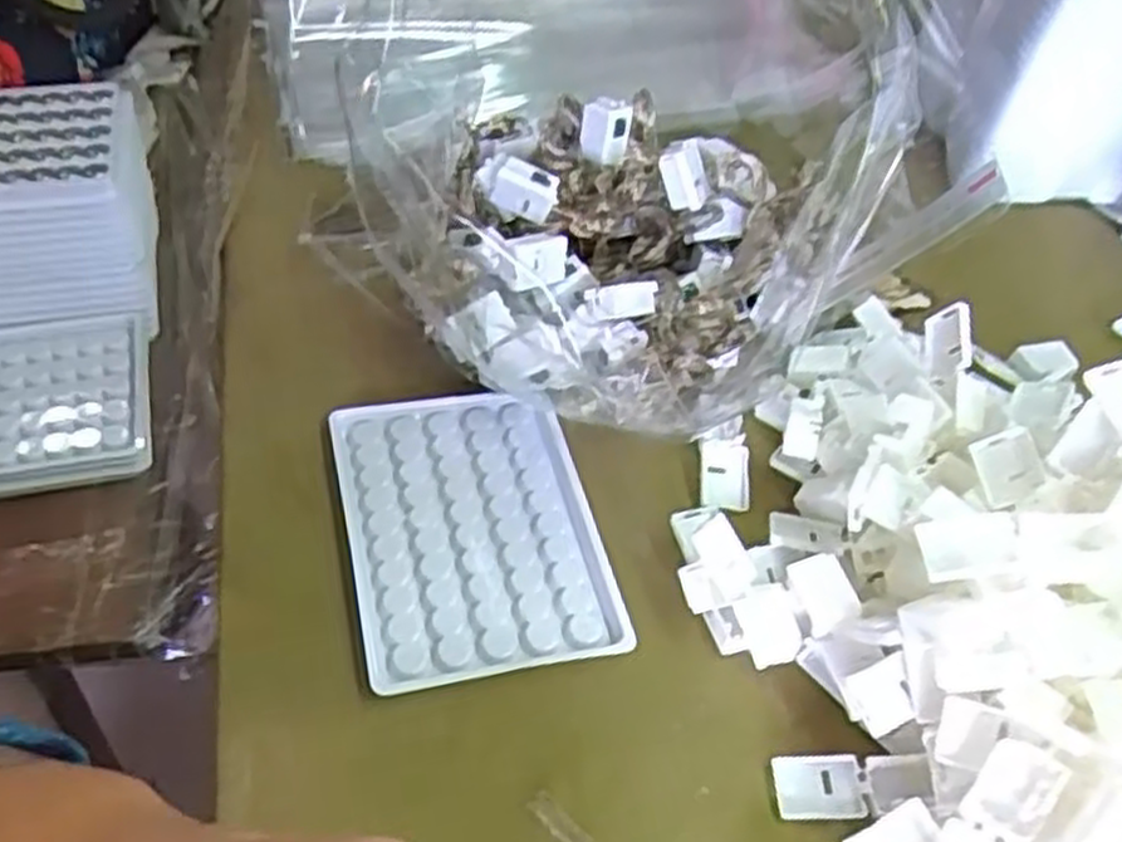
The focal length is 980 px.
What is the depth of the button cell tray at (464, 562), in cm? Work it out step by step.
Endpoints: (446, 397), (499, 675)
True size ≈ 10.8 cm
Size in the image = √((499 - 446)² + (675 - 397)²) = 283 px
Depth = focal length · true size / size in the image = 980 · 10.8 / 283 = 37.4 cm
